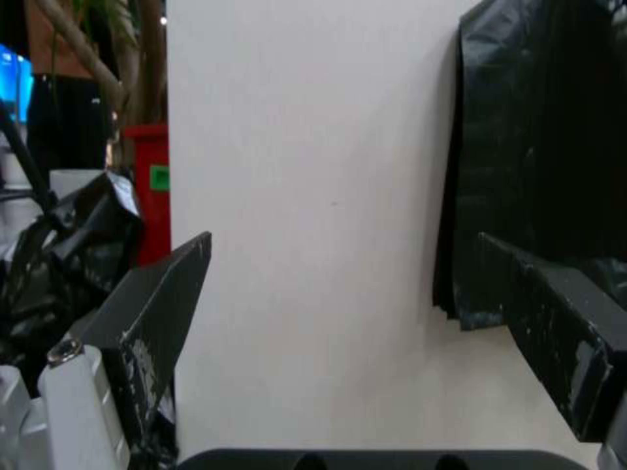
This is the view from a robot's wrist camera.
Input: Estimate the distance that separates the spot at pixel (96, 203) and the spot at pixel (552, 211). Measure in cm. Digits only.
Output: 78.1
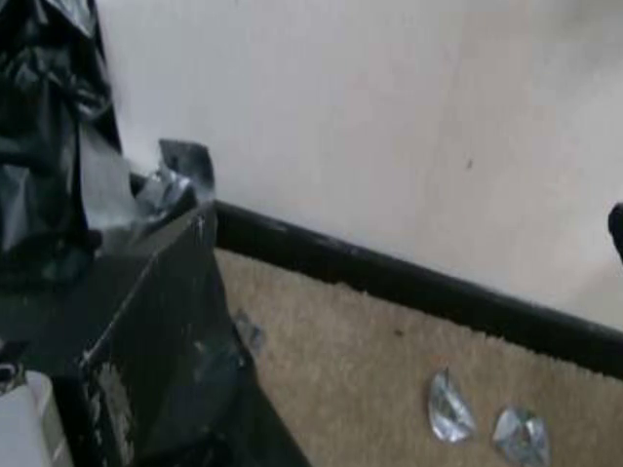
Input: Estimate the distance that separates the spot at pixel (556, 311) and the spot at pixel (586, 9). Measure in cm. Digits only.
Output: 25.7
